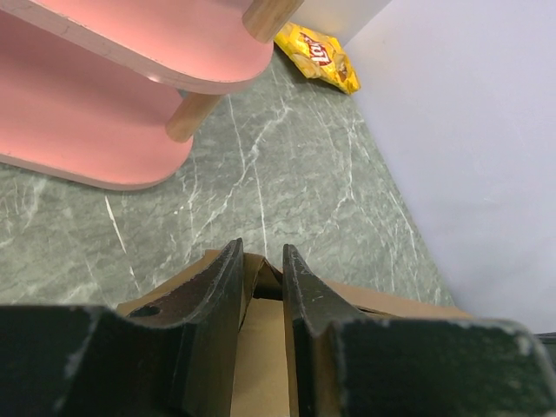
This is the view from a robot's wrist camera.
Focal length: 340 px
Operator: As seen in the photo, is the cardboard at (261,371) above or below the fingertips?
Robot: below
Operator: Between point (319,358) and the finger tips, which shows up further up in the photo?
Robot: the finger tips
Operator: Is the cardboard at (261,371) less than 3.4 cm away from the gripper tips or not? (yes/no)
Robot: no
